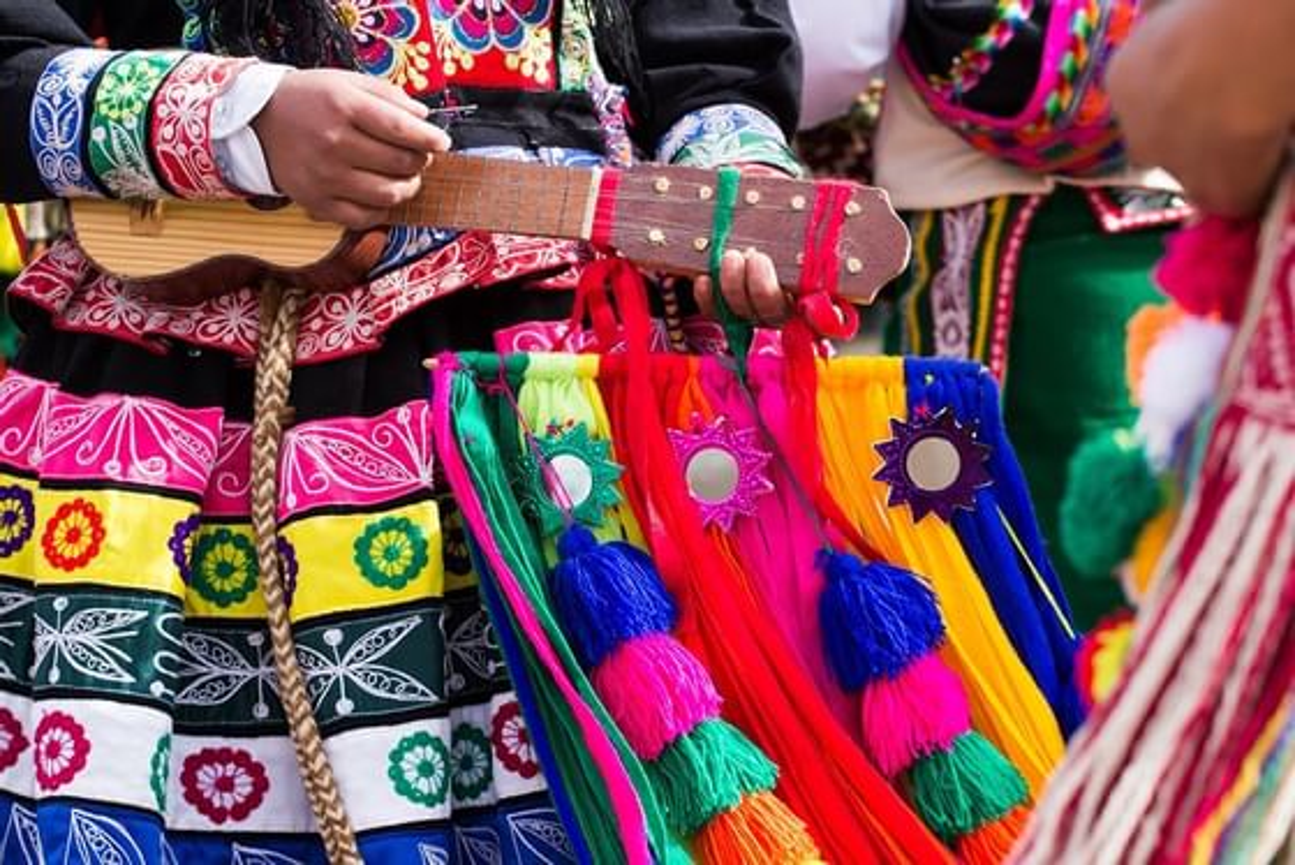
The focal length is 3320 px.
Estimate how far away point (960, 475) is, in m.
2.452
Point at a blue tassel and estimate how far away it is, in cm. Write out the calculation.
Pixel: (607, 595)
Edge pixels: (563, 533), (637, 634)
Span in the image = sqrt((637 - 563)^2 + (634 - 533)^2) = 125 px
Actual span ≈ 9.0 cm
Distance = focal length * actual span / span in the image = 3320 * 9.0 / 125 = 239.0 cm
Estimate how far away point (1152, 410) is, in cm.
186.8
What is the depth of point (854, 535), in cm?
243.8
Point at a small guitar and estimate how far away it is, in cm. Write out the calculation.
Pixel: (496, 202)
Edge pixels: (79, 237), (898, 223)
Span in the image = sqrt((898 - 79)^2 + (237 - 223)^2) = 819 px
Actual span ≈ 61.1 cm
Distance = focal length * actual span / span in the image = 3320 * 61.1 / 819 = 247.7 cm
